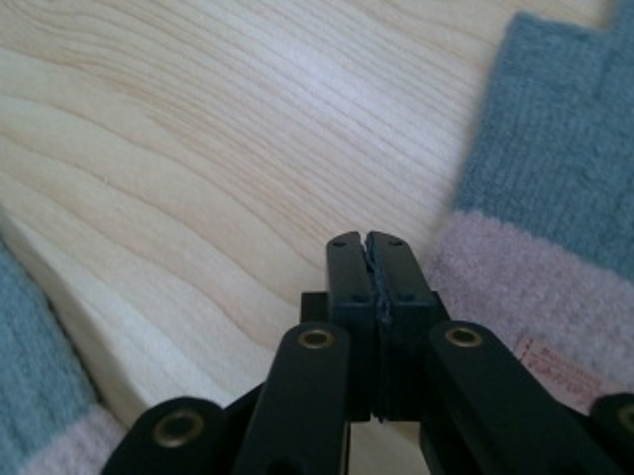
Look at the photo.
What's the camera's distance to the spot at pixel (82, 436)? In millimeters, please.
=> 113 millimeters
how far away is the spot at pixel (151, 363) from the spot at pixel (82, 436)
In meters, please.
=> 0.024 meters
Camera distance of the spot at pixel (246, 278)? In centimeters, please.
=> 12.8 centimeters
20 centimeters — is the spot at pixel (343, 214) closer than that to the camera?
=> Yes
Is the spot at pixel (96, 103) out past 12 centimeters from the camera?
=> Yes
